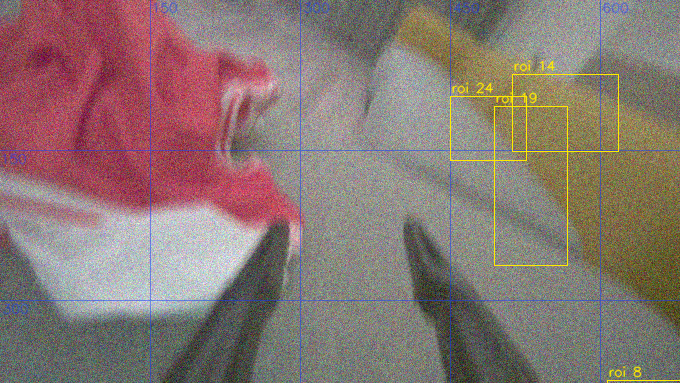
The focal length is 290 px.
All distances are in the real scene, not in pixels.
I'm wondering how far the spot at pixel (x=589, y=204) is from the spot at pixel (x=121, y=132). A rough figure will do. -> 103cm
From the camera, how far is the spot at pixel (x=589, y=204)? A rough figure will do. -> 78cm
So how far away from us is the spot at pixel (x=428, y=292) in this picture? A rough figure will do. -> 8cm
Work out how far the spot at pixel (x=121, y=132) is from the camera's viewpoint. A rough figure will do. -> 15cm
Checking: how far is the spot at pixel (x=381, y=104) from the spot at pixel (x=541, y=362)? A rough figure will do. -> 96cm
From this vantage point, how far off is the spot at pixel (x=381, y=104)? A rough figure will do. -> 107cm
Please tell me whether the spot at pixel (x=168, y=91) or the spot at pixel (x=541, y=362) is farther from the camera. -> the spot at pixel (x=541, y=362)
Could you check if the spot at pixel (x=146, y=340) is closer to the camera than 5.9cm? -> no
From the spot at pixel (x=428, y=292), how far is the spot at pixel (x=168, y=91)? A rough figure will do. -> 18cm
